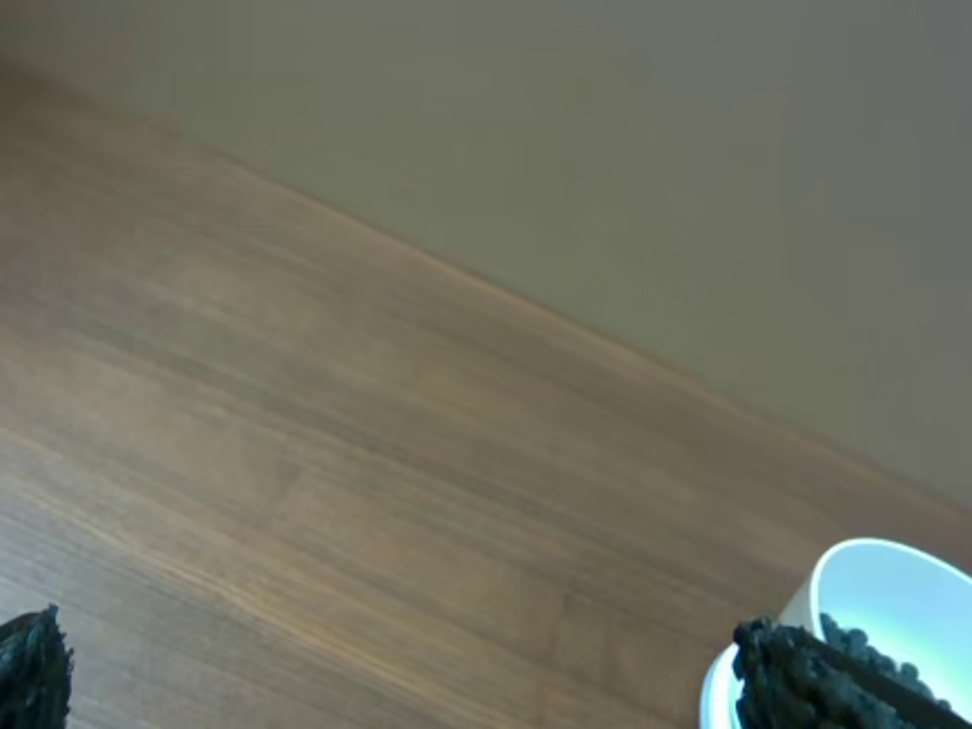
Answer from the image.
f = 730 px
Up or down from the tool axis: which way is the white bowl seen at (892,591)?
down
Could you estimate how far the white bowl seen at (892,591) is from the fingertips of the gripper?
37.6 centimetres
